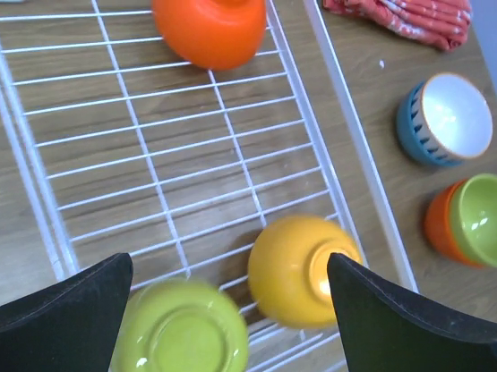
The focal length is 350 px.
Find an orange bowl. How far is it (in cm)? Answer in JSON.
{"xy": [436, 221], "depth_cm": 42.6}
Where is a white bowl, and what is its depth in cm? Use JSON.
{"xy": [450, 111], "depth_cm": 44.0}
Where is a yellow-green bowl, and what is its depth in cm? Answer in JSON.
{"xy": [488, 212], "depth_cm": 44.3}
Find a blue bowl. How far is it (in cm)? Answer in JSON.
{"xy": [411, 143], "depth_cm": 43.9}
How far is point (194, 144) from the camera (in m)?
0.368
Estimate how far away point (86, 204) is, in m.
0.324
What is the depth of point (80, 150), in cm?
32.8
